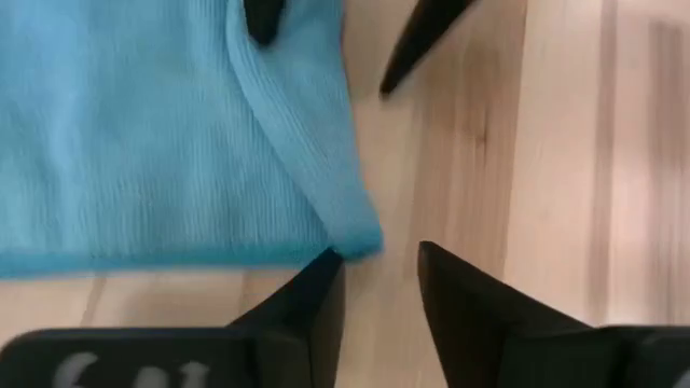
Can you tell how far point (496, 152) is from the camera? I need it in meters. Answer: About 0.149 m.
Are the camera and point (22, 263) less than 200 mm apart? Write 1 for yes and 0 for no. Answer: 1
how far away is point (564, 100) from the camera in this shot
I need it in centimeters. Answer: About 16.0 cm.
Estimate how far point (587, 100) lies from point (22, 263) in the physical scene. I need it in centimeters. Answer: About 23.1 cm.
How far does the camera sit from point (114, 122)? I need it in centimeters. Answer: About 12.0 cm.
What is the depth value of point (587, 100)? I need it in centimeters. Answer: About 16.3 cm.
